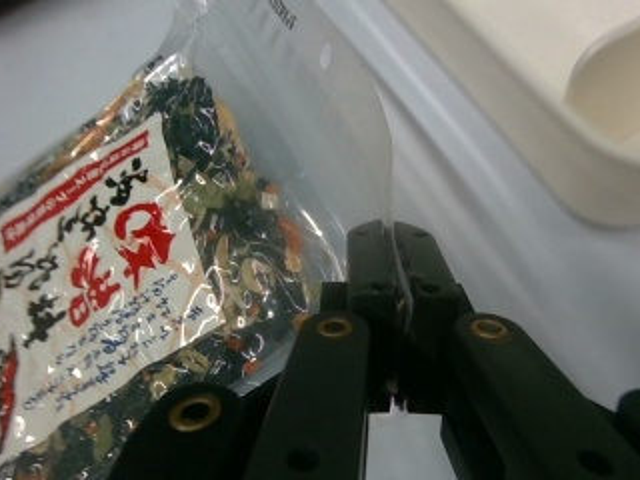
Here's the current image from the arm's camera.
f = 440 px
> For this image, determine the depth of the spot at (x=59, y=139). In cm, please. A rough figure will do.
25 centimetres
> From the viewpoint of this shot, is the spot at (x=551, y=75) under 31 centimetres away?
yes
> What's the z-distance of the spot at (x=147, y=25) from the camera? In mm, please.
280 millimetres
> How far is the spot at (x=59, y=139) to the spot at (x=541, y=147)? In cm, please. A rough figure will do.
25 centimetres
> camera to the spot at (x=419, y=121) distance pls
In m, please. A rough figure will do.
0.19 metres
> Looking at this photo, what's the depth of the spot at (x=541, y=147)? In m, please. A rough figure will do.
0.15 metres
